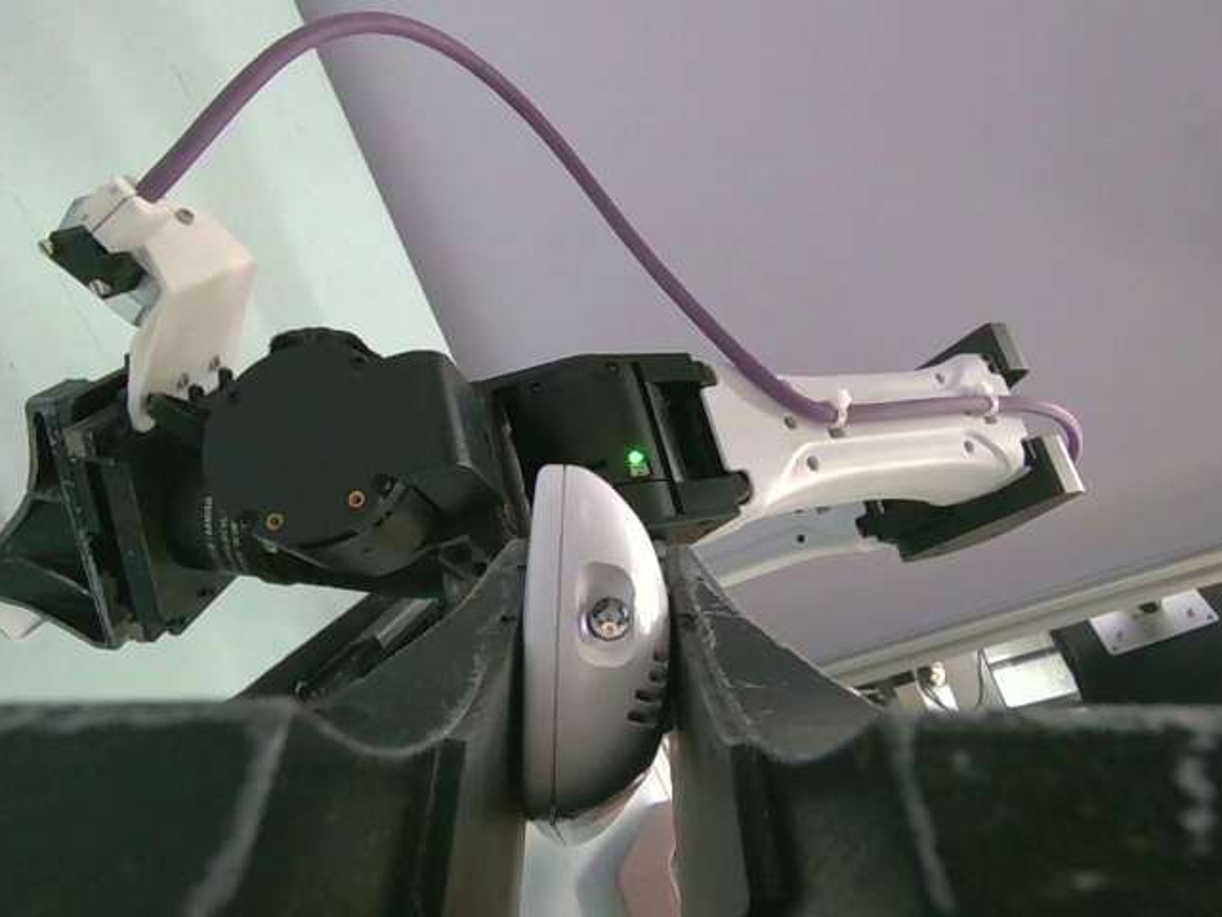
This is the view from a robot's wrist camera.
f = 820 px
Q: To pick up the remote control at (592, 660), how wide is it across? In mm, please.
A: 18mm.
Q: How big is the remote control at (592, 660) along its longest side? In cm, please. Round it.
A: 4cm.
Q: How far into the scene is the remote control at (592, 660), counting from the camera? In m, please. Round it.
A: 0.10m.
